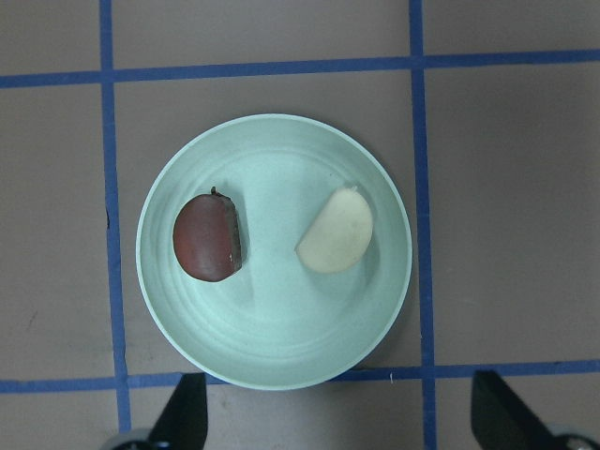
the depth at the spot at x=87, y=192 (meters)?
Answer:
approximately 0.344 meters
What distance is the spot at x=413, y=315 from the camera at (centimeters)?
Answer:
approximately 34.0 centimeters
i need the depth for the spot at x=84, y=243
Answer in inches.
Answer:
approximately 13.6 inches
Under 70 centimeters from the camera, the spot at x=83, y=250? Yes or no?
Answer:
yes
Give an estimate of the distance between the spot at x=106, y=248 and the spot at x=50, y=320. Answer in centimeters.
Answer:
approximately 7.4 centimeters
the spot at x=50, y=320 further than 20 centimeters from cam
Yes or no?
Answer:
yes
